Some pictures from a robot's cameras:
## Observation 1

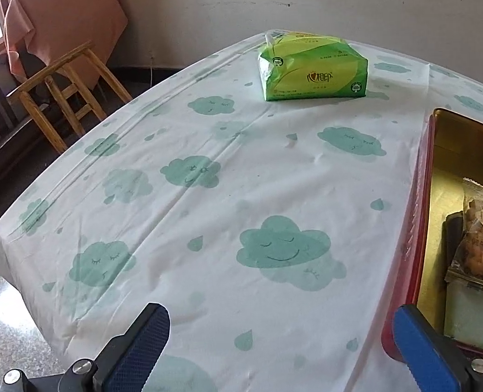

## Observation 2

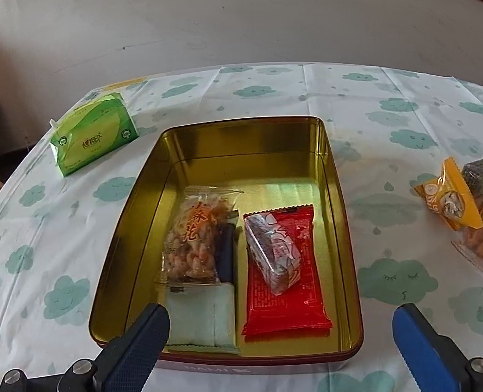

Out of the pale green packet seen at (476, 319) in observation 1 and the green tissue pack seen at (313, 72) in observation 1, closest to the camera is the pale green packet.
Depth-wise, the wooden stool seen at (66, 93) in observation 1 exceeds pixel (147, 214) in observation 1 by 61.0 cm.
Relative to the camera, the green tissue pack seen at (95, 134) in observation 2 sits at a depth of 37.0 cm.
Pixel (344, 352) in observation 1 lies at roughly 14.3 cm from the camera.
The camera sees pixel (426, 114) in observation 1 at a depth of 30.5 cm.
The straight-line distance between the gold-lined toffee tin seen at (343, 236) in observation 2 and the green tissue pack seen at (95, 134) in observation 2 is 35.7 cm.
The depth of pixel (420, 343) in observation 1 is 7.2 cm.
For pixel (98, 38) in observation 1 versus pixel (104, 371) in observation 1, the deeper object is pixel (98, 38) in observation 1.
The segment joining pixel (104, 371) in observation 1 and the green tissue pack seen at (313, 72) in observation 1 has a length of 34.9 cm.
